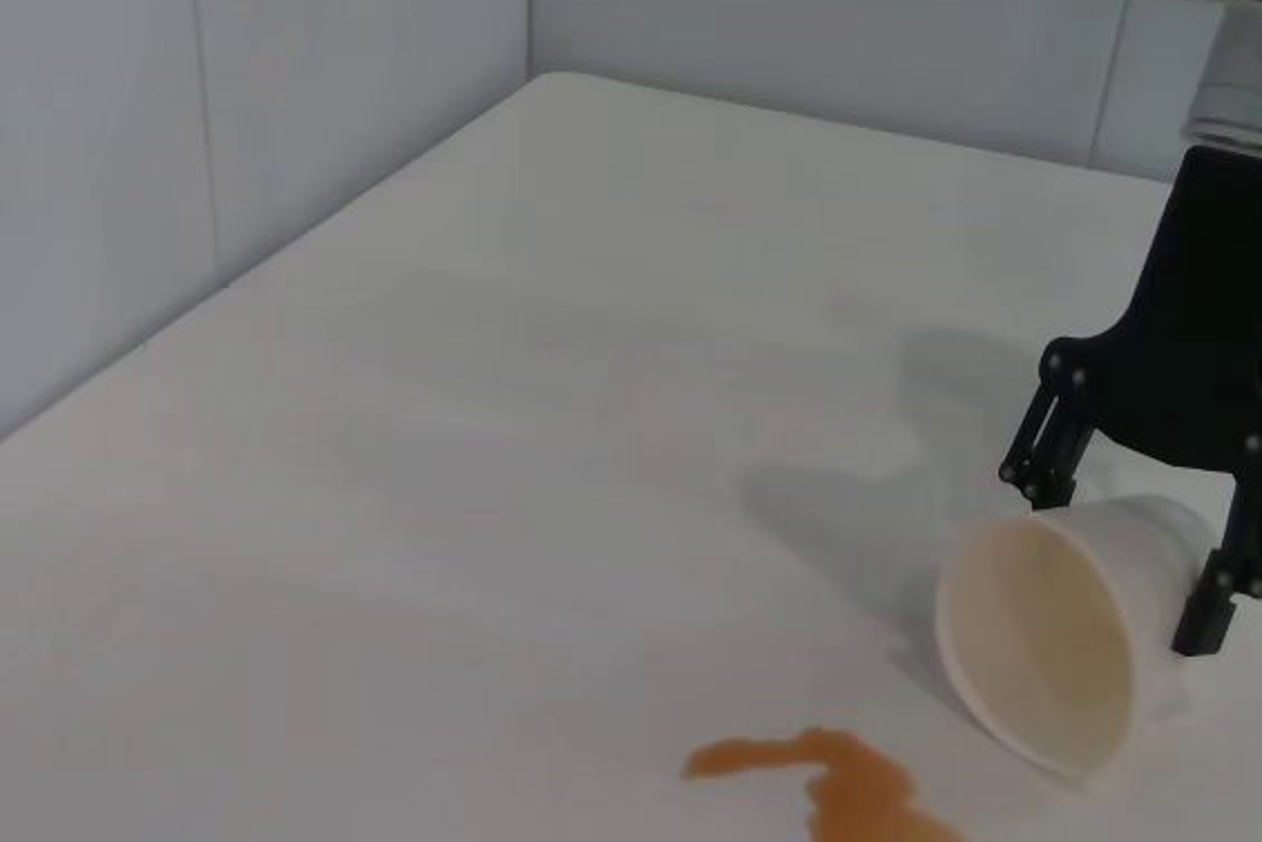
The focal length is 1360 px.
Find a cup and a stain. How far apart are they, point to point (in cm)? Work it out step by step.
Cup: at (1050, 628), depth ≈ 42.6 cm
Stain: at (818, 787), depth ≈ 39.8 cm
Difference across the image ≈ 8.5 cm
Depth difference = 42.6 - 39.8 = 2.8 cm
Total distance = sqrt(difference across the image^2 + depth difference^2) = sqrt(8.5^2 + 2.8^2) = 8.9 cm
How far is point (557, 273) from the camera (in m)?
0.678
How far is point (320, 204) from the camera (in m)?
0.710
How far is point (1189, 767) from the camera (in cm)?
42.3
